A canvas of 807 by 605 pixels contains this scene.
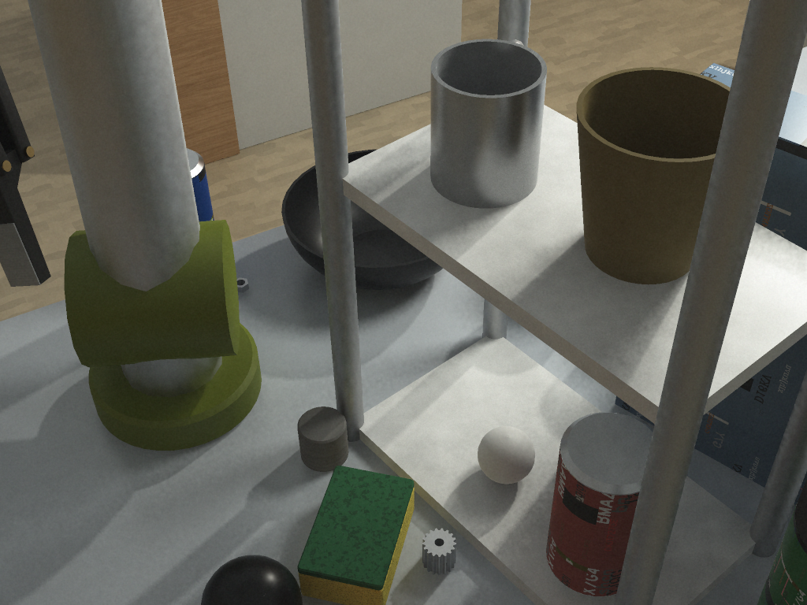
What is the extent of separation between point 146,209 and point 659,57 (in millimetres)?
2446

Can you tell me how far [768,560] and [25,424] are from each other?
1.922 feet

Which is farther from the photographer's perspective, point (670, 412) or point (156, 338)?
point (156, 338)

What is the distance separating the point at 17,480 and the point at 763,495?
55.5 cm

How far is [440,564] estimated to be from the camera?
28.74 inches

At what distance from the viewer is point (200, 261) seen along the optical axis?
0.757 m

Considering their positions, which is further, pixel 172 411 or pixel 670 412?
pixel 172 411

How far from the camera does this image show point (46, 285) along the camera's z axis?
223.1 centimetres

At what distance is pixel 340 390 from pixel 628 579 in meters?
0.283

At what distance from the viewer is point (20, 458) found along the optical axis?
2.704 ft

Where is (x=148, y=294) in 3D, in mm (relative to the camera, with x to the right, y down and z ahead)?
(-184, -6, 751)

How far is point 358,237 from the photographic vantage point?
40.00 inches

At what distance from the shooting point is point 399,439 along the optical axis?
81.5cm

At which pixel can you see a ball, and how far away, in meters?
(506, 454), 0.754 meters

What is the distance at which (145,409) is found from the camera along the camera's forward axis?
2.669 feet

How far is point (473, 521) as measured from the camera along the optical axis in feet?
2.487

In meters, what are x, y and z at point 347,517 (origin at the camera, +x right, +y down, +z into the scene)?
(-0.039, 0.152, 0.736)

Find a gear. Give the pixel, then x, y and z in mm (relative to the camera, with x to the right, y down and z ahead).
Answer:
(439, 551), at (25, 174, 727)

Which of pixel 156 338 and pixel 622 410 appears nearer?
pixel 156 338
